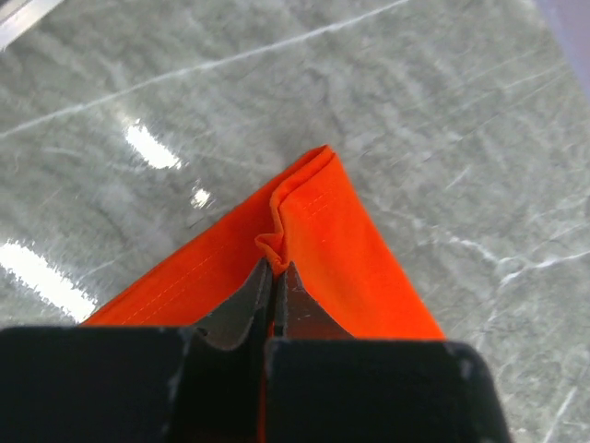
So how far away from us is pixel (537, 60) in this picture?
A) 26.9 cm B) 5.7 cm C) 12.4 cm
A)
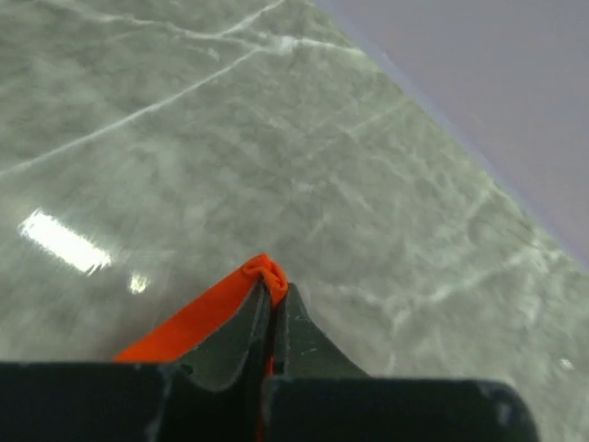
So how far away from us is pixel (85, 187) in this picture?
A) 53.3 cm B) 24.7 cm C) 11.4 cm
B)
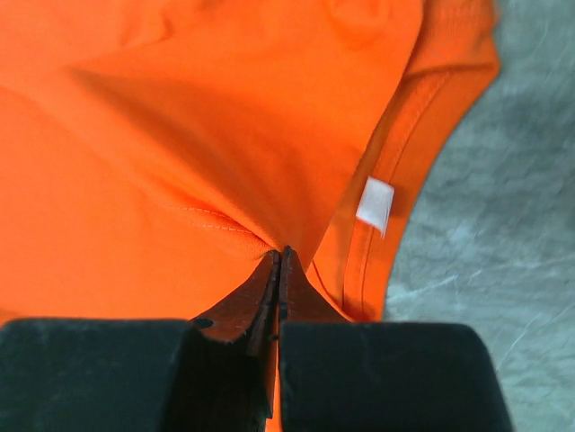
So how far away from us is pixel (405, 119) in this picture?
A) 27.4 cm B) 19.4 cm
B)
